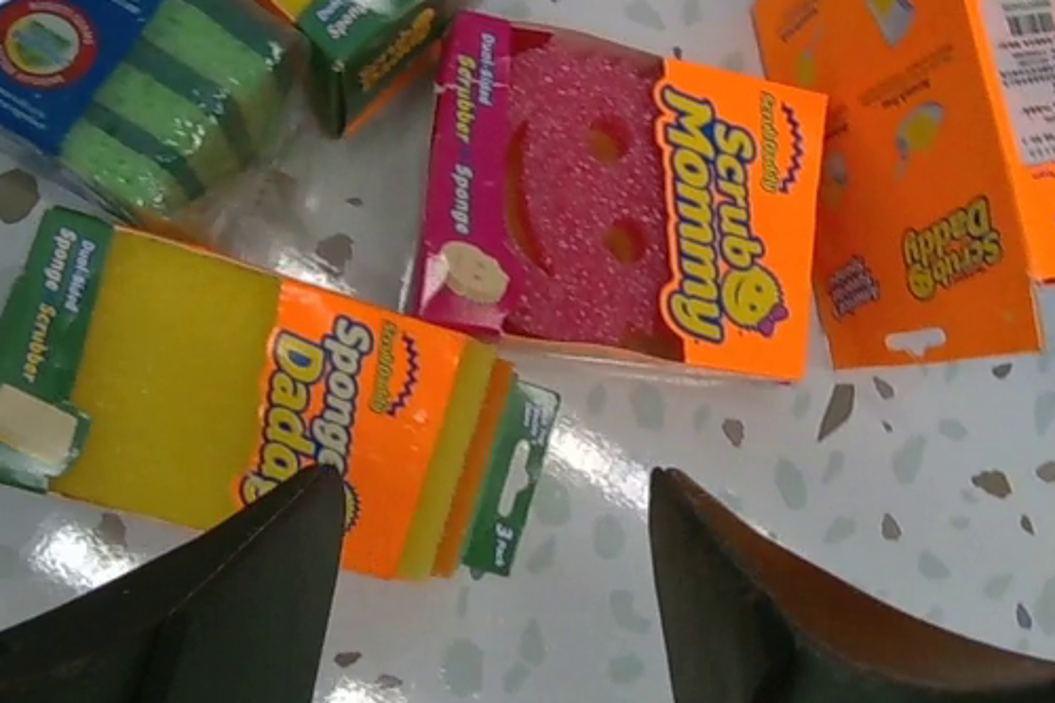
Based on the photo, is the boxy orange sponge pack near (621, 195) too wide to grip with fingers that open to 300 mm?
No.
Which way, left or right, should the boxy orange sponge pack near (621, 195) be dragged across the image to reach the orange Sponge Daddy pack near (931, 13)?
right
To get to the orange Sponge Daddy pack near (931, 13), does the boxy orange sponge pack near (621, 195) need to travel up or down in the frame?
up
